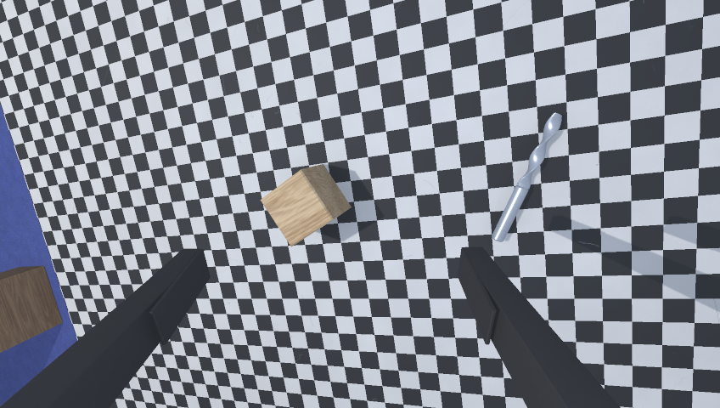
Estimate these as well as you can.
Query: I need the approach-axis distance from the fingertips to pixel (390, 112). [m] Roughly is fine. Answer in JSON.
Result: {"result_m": 0.19}
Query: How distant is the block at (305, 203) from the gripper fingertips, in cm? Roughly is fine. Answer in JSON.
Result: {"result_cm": 16}
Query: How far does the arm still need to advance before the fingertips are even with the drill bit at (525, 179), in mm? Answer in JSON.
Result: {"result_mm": 145}
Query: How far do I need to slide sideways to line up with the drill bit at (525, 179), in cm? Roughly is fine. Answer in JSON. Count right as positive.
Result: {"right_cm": 13}
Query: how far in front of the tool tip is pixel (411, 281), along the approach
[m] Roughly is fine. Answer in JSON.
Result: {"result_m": 0.15}
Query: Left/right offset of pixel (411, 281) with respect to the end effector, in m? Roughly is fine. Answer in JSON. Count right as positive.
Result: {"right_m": 0.05}
